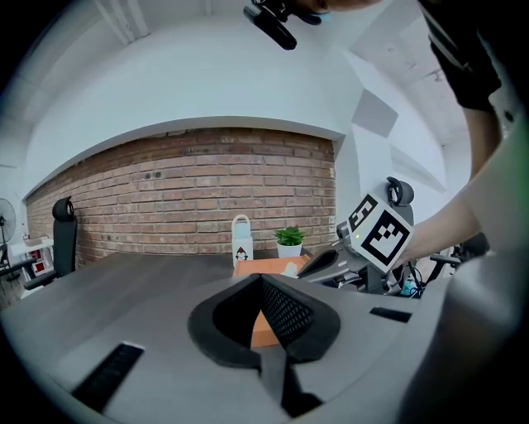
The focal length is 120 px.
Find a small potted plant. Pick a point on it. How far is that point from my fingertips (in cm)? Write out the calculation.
Where the fingertips would meet: pixel (272, 269), depth ≈ 11.0 cm
Small potted plant: pixel (289, 238), depth ≈ 48.5 cm
Ahead = object depth − fingertip depth = 48.5 − 11.0 = 37.5 cm
Right of the fingertips ≈ 9.5 cm
Down from the fingertips ≈ 4.9 cm
Distance = √(ahead² + right² + down²) = √(37.5² + 9.5² + 4.9²) = 39.0 cm
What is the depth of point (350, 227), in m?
0.160
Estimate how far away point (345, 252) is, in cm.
17.0
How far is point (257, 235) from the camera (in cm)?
68.5
